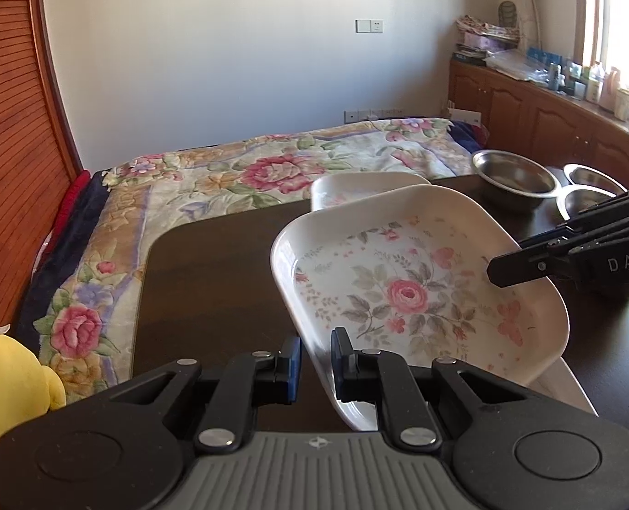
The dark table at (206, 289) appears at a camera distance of 0.32 meters.
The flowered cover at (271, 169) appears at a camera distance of 1.12 meters.
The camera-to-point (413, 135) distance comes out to 1.29 meters.
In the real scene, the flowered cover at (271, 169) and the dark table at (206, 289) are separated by 0.86 meters, point to point.
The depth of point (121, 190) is 1.00 meters.
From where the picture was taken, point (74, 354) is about 0.50 meters away.
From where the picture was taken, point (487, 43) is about 1.61 meters away.
